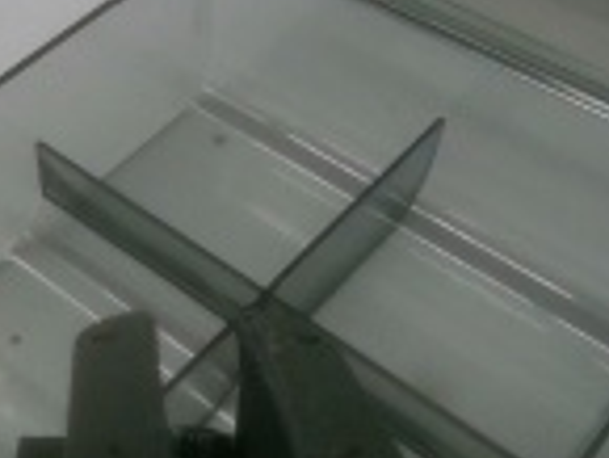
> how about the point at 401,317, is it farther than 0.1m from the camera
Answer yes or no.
Yes
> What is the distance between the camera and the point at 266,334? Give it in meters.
Approximately 0.098m.
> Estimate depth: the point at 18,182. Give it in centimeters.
19.0cm.
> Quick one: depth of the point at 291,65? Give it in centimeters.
Looks like 24.4cm.
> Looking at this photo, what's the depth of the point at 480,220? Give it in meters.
That's 0.220m.
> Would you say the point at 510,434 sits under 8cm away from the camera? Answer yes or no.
No
